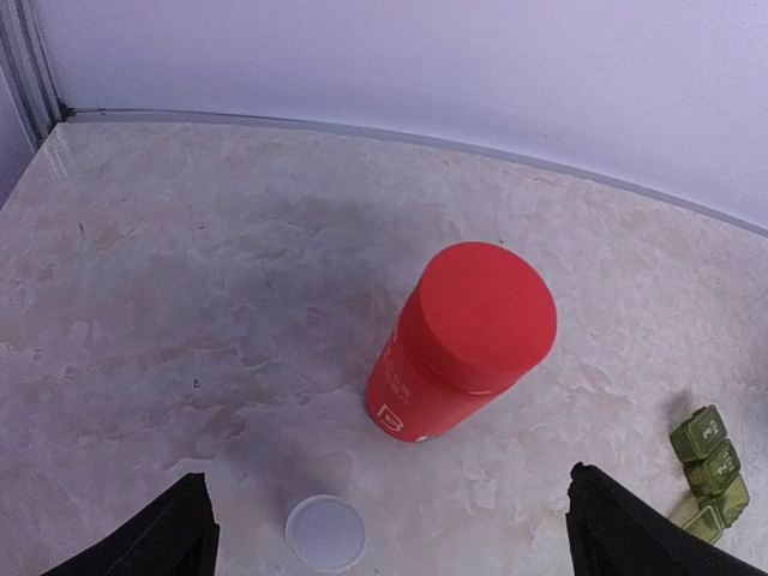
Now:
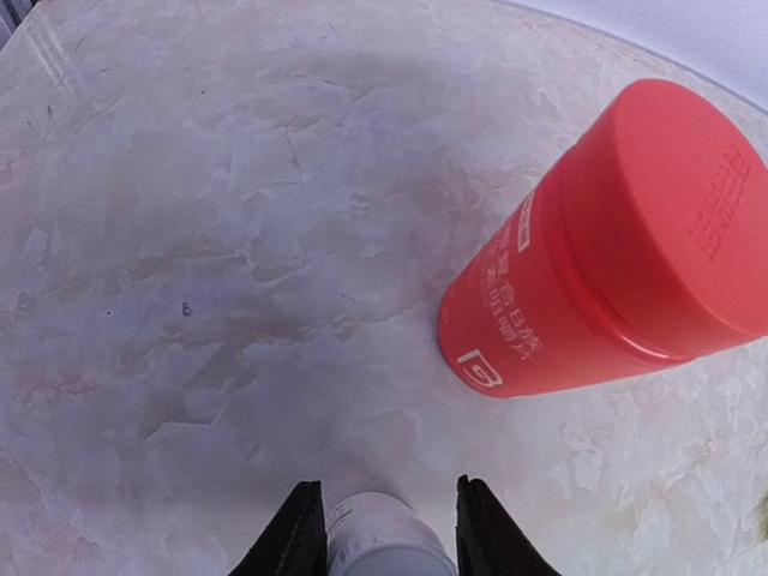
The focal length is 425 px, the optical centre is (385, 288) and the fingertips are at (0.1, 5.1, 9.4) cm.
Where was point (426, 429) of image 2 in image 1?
[360, 463]
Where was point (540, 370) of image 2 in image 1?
[419, 412]
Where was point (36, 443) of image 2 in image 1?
[79, 474]
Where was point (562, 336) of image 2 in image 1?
[418, 386]
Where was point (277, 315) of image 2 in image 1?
[259, 388]
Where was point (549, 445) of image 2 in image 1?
[450, 475]
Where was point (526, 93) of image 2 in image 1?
[437, 223]
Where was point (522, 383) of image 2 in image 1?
[416, 425]
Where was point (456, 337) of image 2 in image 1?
[374, 399]
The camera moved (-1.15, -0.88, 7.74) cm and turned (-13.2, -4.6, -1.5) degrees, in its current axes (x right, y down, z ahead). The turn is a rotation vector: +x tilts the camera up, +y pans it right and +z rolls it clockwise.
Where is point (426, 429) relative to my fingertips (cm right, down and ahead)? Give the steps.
Same point in image 1: (360, 463)
Lens distortion: too large to triangulate
Depth ≈ 14.2 cm
Right of the camera ≈ 1.4 cm
Down from the camera ≈ 4.9 cm
From the fingertips = (right, down, depth) - fingertips = (1.4, 4.9, 14.2) - (0.1, 5.1, 9.4) = (1.3, -0.2, 4.8) cm
Between the fingers? no
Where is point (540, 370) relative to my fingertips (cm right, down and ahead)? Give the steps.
Same point in image 1: (419, 412)
Lens distortion: too large to triangulate
Depth ≈ 9.7 cm
Right of the camera ≈ 3.8 cm
Down from the camera ≈ 2.0 cm
From the fingertips = (right, down, depth) - fingertips = (3.8, 2.0, 9.7) - (0.1, 5.1, 9.4) = (3.7, -3.1, 0.3) cm
Between the fingers? no
